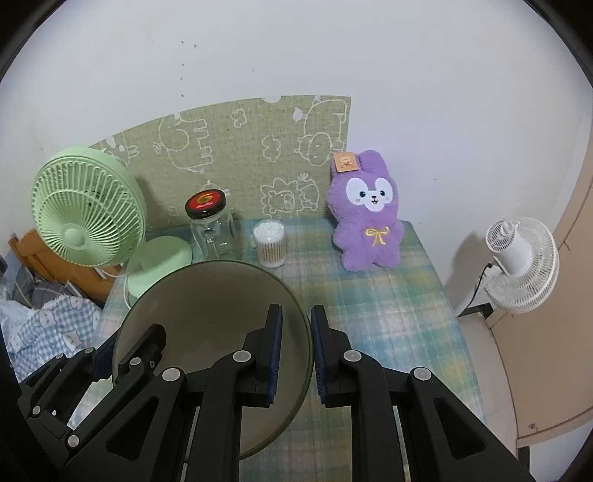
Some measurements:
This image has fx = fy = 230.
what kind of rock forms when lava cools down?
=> igneous rock
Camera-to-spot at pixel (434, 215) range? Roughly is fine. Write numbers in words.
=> Fifty-two centimetres.
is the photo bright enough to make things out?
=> yes, it's evenly lit and easy to see, though the corners are dark.
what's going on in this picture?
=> a robot gripper hovers over a table with a plaid cloth, where a green fan, a glass jar, a container of white sticks and a purple plush toy sit near a wall, with a big round brownish-grey object by the gripper and a white fan off to the right.
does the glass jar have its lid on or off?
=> the lid is on.
